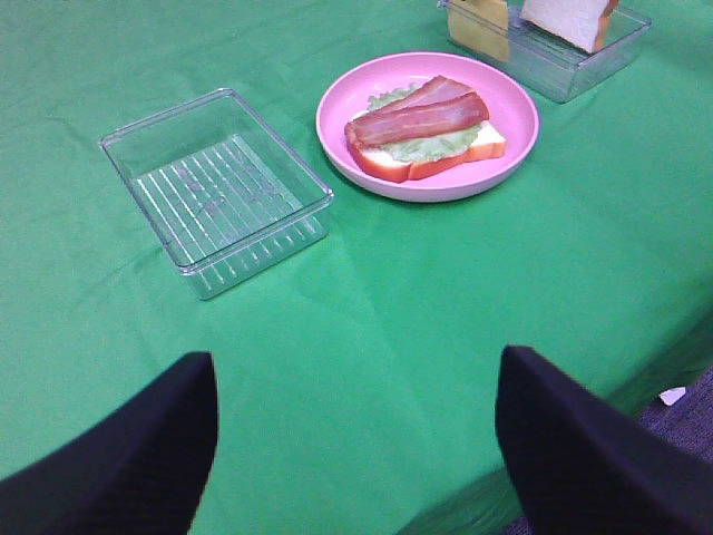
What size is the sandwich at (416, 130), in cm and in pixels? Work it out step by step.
Real span: about 13.8 cm
Opposite edges: (349, 150), (488, 110)
Apparent span = sqrt((488 - 349)^2 + (150 - 110)^2) = 145 px
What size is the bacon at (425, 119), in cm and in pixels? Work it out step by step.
Real span: about 13.5 cm
Opposite edges: (347, 135), (485, 107)
Apparent span = sqrt((485 - 347)^2 + (135 - 107)^2) = 141 px
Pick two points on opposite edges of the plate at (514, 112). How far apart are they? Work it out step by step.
Real span: about 20.7 cm
Opposite edges: (316, 127), (538, 127)
Apparent span = 538 - 316 = 222 px
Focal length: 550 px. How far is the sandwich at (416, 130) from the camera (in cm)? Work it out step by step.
Distance = focal length * real span / apparent span = 550 * 13.8 / 145 = 52.3 cm
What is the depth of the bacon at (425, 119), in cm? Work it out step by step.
Distance = focal length * real span / apparent span = 550 * 13.5 / 141 = 52.7 cm
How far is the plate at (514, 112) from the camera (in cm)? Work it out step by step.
Distance = focal length * real span / apparent span = 550 * 20.7 / 222 = 51.3 cm
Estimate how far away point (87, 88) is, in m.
0.633
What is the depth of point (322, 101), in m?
0.545
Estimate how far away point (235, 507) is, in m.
0.335
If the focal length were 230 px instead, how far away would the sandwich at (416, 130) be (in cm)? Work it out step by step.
Distance = focal length * real span / apparent span = 230 * 13.8 / 145 = 21.9 cm
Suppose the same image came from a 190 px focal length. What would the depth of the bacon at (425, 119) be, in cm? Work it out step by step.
Distance = focal length * real span / apparent span = 190 * 13.5 / 141 = 18.2 cm
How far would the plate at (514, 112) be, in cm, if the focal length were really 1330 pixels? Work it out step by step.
Distance = focal length * real span / apparent span = 1330 * 20.7 / 222 = 124.0 cm
